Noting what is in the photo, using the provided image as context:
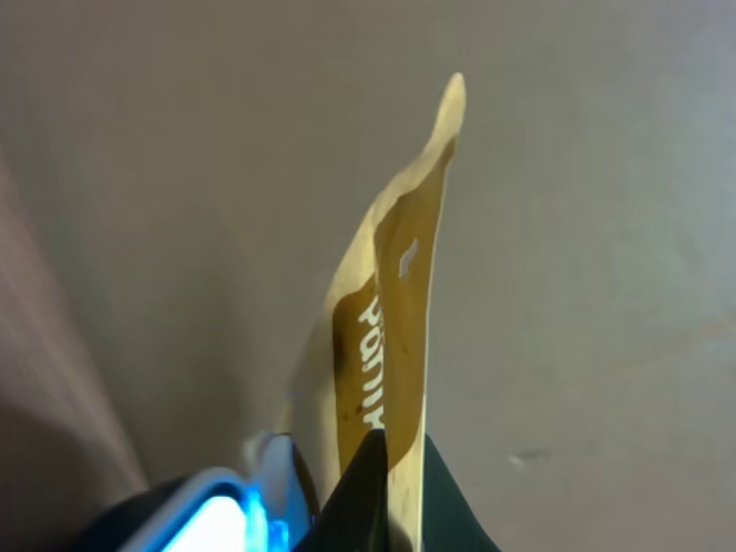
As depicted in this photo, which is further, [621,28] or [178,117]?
[178,117]

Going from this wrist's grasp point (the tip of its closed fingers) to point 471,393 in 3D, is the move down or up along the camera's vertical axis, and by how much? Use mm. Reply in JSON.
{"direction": "down", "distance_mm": 34}

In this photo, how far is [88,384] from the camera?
1.014ft

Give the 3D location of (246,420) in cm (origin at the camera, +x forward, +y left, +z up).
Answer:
(32.1, 7.7, -9.2)

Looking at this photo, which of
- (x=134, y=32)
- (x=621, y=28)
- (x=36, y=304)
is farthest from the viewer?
(x=134, y=32)

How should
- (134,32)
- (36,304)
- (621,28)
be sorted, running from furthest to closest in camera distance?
(134,32) → (36,304) → (621,28)

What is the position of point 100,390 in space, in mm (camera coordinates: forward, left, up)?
(316, 163, -70)

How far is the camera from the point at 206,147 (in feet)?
1.042

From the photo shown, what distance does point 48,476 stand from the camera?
0.264m

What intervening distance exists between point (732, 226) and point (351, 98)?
0.722ft

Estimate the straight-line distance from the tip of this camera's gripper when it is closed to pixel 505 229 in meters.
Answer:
0.206

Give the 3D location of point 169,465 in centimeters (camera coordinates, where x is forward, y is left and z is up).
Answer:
(33.4, 12.9, -12.4)

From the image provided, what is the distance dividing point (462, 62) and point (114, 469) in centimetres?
31.0

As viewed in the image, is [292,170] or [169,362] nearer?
[292,170]

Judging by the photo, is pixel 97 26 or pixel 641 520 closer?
pixel 641 520

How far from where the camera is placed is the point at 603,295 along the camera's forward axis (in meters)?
0.268

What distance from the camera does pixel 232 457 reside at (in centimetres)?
32.4

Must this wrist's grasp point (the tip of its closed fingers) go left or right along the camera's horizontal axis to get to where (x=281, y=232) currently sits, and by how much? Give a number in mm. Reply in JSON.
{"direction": "left", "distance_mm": 59}

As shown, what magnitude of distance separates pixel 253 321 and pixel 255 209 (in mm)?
70

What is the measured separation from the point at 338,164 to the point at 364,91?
4.5 centimetres

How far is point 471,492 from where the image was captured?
0.963 ft

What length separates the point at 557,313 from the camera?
0.901ft

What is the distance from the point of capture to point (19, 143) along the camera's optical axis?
0.340 meters

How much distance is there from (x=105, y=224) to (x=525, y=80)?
0.912ft

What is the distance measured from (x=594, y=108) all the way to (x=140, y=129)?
276mm

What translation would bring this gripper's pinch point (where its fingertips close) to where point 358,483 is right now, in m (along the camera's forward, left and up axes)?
(-0.024, 0.008, 0.005)

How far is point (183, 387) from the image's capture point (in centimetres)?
33.0
